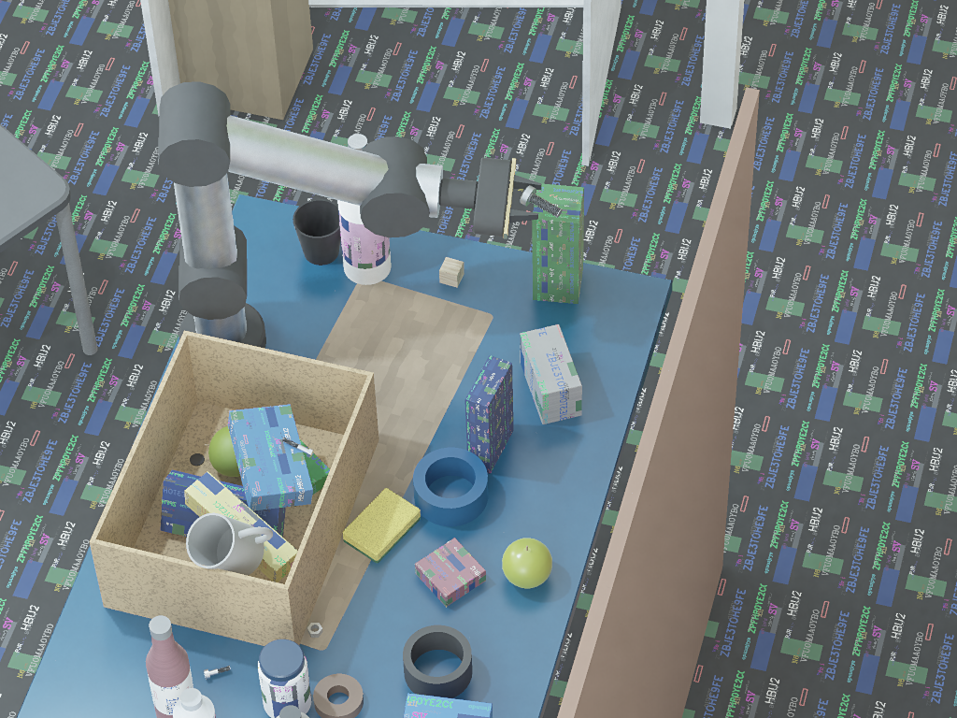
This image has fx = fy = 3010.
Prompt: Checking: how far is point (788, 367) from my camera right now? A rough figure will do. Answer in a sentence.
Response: Point (788, 367) is at a depth of 5.7 meters.

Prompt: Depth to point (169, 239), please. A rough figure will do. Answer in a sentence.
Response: Along the camera's viewing axis, point (169, 239) is 5.9 meters out.

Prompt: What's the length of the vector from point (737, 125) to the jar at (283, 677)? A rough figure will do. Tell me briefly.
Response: Straight-line distance, point (737, 125) to the jar at (283, 677): 1.0 meters.

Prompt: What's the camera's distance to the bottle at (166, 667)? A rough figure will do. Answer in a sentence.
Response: The depth of the bottle at (166, 667) is 4.2 meters.

